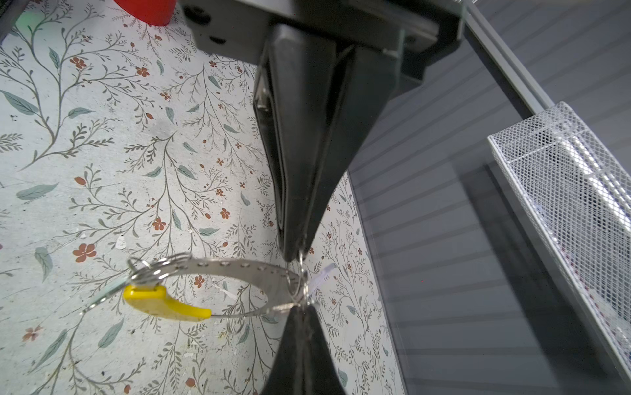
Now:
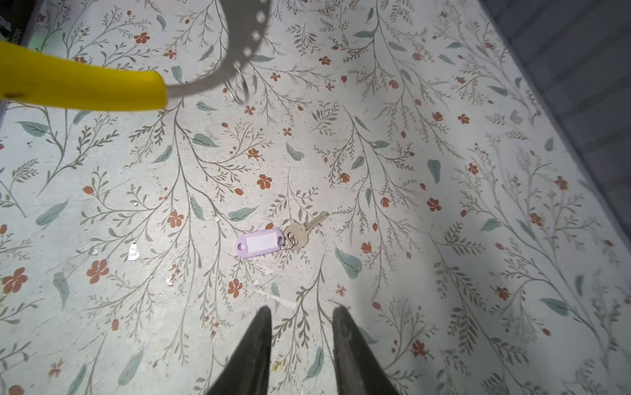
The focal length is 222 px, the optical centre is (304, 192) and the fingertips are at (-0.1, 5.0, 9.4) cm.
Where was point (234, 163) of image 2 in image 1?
[206, 195]
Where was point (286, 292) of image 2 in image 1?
[231, 288]
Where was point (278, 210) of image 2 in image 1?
[231, 234]
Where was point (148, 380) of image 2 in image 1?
[125, 343]
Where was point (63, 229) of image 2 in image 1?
[49, 209]
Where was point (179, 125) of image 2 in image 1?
[168, 154]
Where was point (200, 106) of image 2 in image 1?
[185, 146]
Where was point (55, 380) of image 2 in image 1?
[30, 343]
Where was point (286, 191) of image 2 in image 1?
[237, 223]
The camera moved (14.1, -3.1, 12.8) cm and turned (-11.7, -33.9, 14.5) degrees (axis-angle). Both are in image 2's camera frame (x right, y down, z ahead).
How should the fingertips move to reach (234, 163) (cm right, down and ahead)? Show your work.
Match in image 1: (206, 195)
Lens distortion: small
Corrected for the turn = (206, 195) rotated by (11.7, 33.9, -14.5) degrees = (340, 156)
Shift in x = 340 − 234 = 106 px
Pixels from centre = 340 − 304 = 36 px
Depth = (focal length × move right − pixels from centre × move ahead) ÷ shift = (222 × 14.1 − 36 × 12.8) ÷ 106 = (3130.2 − 460.8) ÷ 106 = 2669.4 ÷ 106 = 25.2 cm
Right of the camera ≈ -7.9 cm
Down from the camera ≈ -3.1 cm
Offset = (right, down, depth) − fingertips = (-7.9, -3.1, 25.2) − (-0.1, 5.0, 9.4) = (-7.8, -8.1, 15.8) cm
Would closing now pinch that exact spot? no
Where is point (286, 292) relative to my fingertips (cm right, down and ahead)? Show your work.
Match in image 1: (231, 288)
Lens distortion: small
Corrected for the turn = (231, 288) rotated by (11.7, 33.9, -14.5) degrees = (386, 236)
Shift in x = 386 − 286 = 100 px
Pixels from centre = 386 − 304 = 82 px
Depth = (focal length × move right − pixels from centre × move ahead) ÷ shift = (222 × 14.1 − 82 × 12.8) ÷ 100 = (3130.2 − 1049.6) ÷ 100 = 2080.6 ÷ 100 = 20.8 cm
Right of the camera ≈ -1.7 cm
Down from the camera ≈ 8.8 cm
Offset = (right, down, depth) − fingertips = (-1.7, 8.8, 20.8) − (-0.1, 5.0, 9.4) = (-1.6, 3.8, 11.4) cm
Would closing now pinch that exact spot? no
